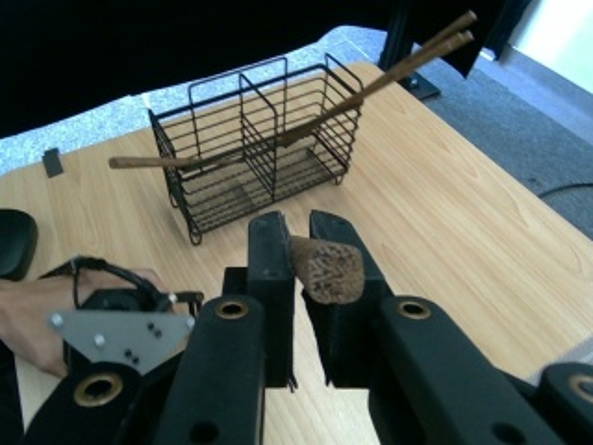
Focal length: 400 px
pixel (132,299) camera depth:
267 millimetres
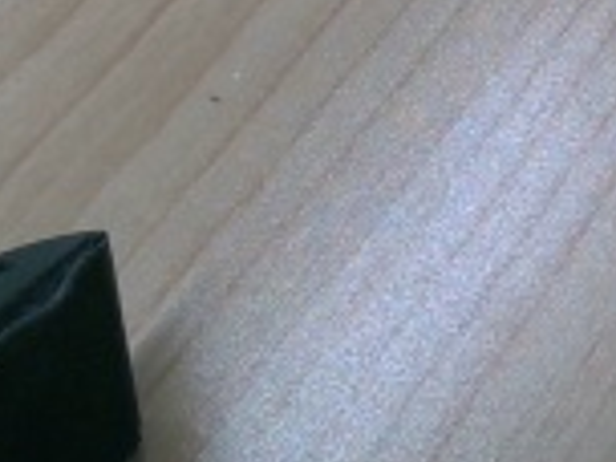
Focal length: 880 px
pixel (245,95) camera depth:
118 millimetres
